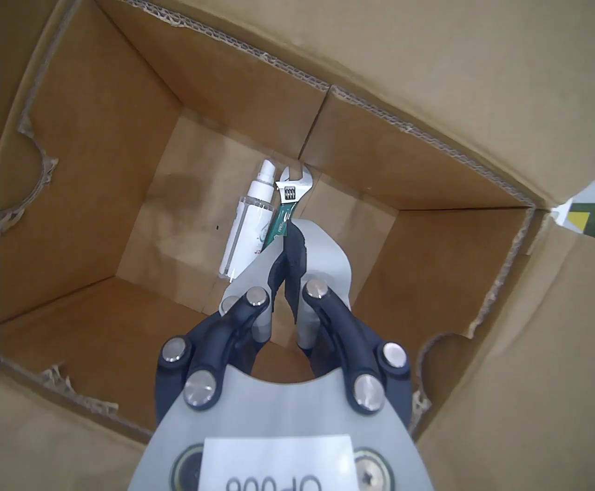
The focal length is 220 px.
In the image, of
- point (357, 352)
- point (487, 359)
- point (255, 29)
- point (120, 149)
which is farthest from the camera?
point (120, 149)

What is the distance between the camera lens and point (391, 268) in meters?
0.25

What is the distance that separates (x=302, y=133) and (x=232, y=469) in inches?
7.75

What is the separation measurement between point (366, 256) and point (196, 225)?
215 mm

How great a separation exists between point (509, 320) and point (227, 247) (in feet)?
0.81

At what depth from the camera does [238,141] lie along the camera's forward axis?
0.851 feet

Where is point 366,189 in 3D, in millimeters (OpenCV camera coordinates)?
(88, -54, 256)

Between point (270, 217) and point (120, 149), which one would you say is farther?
point (270, 217)

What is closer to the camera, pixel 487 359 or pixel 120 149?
pixel 487 359

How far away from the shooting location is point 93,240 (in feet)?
0.65

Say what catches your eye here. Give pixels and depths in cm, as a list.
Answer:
- white spray bottle [249,218]: 23.7 cm
- adjustable wrench [291,189]: 25.7 cm

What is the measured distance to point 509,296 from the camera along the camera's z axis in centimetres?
12.9

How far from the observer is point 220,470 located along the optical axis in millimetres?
43

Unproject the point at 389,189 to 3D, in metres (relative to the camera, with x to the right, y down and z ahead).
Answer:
(0.098, -0.047, 0.220)

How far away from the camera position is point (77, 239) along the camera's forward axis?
17.8cm

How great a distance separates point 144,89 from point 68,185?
0.10m

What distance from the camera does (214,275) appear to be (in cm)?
27.0

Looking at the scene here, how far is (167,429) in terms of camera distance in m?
0.05
